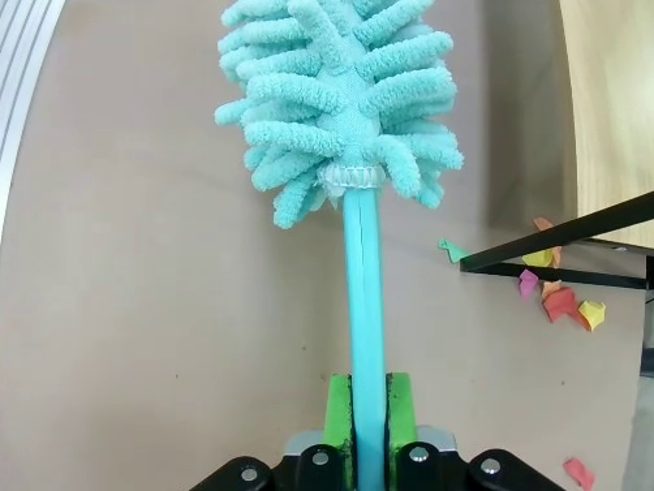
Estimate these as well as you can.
Judging by eye, the spot at pixel 588,414 is 333 mm from the camera.
The spot at pixel 456,180 has a depth from the camera of 365 mm.
The spot at pixel 454,357 appears at a camera distance of 345 mm.
Seen from the camera, the spot at pixel 154,459 lies at a depth of 346 mm.
The estimated depth of the spot at pixel 569,279 from the camera is 348 mm.
Taking depth into account, the spot at pixel 454,357 and the spot at pixel 588,414 are 130 mm apart.
The vector from the spot at pixel 569,279 to the spot at pixel 254,439 has a length of 281 mm.
Looking at the spot at pixel 159,16 and the spot at pixel 254,439, the camera sits closer to the spot at pixel 254,439.
